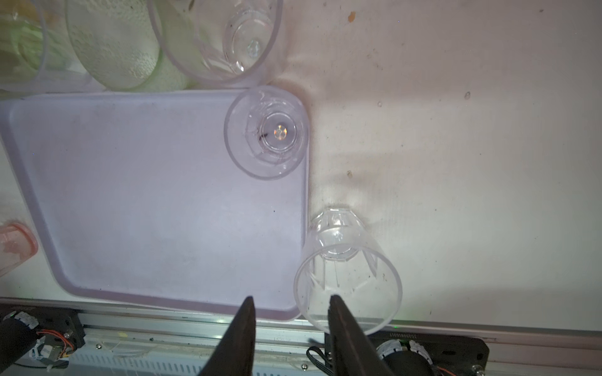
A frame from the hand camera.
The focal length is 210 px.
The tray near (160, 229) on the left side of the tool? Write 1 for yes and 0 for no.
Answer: 1
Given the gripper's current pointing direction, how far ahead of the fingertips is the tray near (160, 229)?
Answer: 167 millimeters.
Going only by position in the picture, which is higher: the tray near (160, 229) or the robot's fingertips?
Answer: The tray near (160, 229).
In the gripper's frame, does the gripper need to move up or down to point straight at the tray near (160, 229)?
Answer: Down.
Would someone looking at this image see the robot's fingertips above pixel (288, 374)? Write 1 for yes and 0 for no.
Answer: 1.
